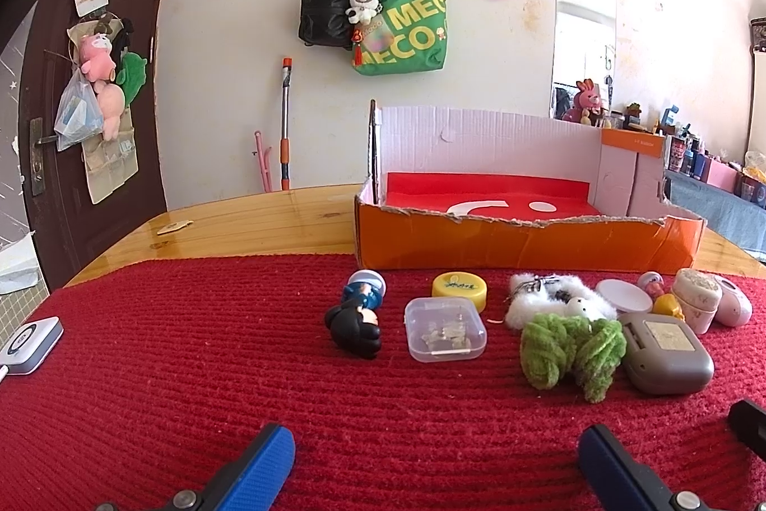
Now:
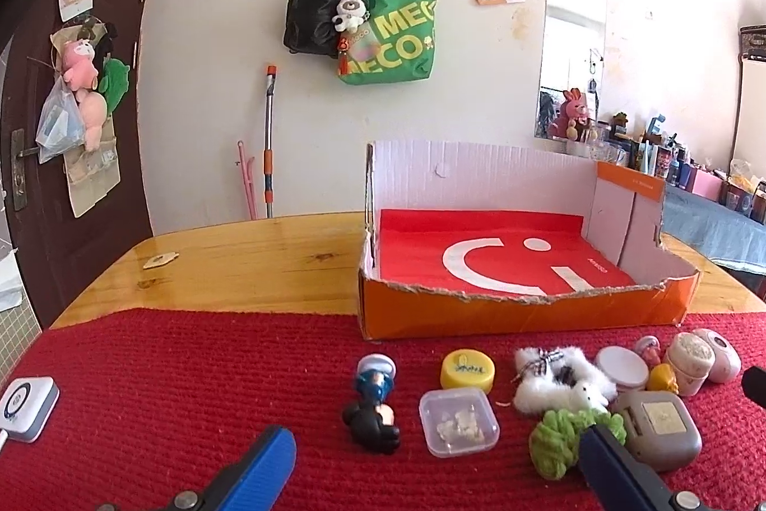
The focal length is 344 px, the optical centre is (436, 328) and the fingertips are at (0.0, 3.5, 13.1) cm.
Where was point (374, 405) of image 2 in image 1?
[356, 306]
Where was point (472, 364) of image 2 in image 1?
[463, 282]
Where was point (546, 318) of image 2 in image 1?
[543, 251]
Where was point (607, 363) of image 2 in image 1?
[607, 291]
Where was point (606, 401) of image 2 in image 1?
[604, 317]
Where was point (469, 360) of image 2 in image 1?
[460, 279]
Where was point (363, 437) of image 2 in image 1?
[342, 336]
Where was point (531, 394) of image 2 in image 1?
[523, 308]
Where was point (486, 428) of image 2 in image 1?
[473, 333]
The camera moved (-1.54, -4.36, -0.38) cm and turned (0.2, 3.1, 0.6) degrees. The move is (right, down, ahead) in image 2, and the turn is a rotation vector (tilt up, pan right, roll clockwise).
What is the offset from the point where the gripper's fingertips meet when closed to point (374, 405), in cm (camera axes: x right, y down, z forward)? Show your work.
In image 1: (356, 306)
Lens distortion: small
With the camera's turn undone = (356, 306) rotated by (-0.2, -3.1, -0.6) degrees = (336, 308)
Disparity in y = 308 - 405 = -97 px
Pixels from centre = 308 - 328 = -20 px
Depth = (focal length * move down - pixels from centre * move ahead) / disparity = (344 * (-4.36) - (-20) * (-0.38)) / (-97) = (-1499.84 - 7.6) / (-97) = -1507.44 / (-97) = 15.5 cm
Right of the camera = (x - centre x) * depth / focal length = (374 - 436) * 15.5 / 344 = -2.8 cm
Down from the camera = (y - centre y) * depth / focal length = (405 - 328) * 15.5 / 344 = 3.5 cm
Offset = (right, down, depth) - fingertips = (-2.8, 3.5, 15.5) - (0.0, 3.5, 13.1) = (-2.8, 0.0, 2.4) cm
Would the fingertips close on that exact spot? no
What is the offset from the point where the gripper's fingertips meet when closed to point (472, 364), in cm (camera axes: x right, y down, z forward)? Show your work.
In image 1: (463, 282)
Lens distortion: small
With the camera's turn undone = (463, 282) rotated by (-0.2, -3.1, -0.6) degrees = (444, 283)
Disparity in y = 283 - 364 = -81 px
Pixels from centre = 283 - 328 = -45 px
Depth = (focal length * move down - pixels from centre * move ahead) / disparity = (344 * (-4.36) - (-45) * (-0.38)) / (-81) = (-1499.84 - 17.1) / (-81) = -1516.94 / (-81) = 18.7 cm
Right of the camera = (x - centre x) * depth / focal length = (472 - 436) * 18.7 / 344 = 2.0 cm
Down from the camera = (y - centre y) * depth / focal length = (364 - 328) * 18.7 / 344 = 2.0 cm
Offset = (right, down, depth) - fingertips = (2.0, 2.0, 18.7) - (0.0, 3.5, 13.1) = (2.0, -1.5, 5.6) cm
Would the fingertips close on that exact spot? no
